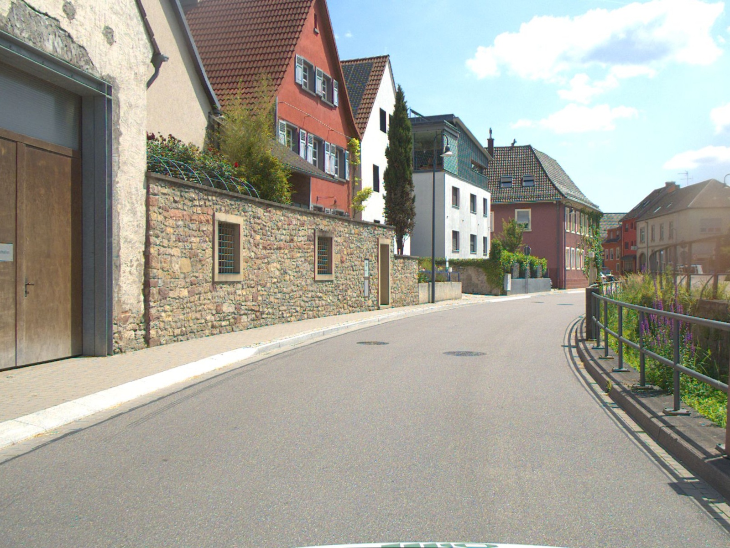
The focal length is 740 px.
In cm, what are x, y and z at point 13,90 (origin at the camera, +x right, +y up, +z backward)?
(-488, 243, -1047)

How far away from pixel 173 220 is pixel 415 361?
5.21m

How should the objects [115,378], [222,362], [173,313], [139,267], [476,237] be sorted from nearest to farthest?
1. [115,378]
2. [222,362]
3. [139,267]
4. [173,313]
5. [476,237]

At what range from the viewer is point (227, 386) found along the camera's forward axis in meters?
9.86

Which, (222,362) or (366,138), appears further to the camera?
(366,138)

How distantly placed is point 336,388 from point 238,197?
25.9 ft

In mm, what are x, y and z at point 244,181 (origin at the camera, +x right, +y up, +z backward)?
(-3045, 2236, -18888)

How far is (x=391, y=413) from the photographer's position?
818 cm

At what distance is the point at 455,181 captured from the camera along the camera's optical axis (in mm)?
49911

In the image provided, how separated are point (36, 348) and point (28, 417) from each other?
3830 millimetres

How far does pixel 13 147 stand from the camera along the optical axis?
409 inches

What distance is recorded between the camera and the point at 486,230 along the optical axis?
191ft

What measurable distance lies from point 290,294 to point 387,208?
36.8 feet

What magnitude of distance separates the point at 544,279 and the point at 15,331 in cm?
4877

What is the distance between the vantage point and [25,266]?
1066 centimetres

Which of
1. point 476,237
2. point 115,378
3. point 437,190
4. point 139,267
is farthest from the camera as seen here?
point 476,237

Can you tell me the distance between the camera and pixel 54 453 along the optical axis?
6.35 m

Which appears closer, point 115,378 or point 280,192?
point 115,378

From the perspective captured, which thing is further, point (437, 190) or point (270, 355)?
point (437, 190)

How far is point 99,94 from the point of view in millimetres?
11966

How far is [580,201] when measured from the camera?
2676 inches

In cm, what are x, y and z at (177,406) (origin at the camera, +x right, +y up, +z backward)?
(-212, -142, -847)

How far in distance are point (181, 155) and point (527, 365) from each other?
856cm
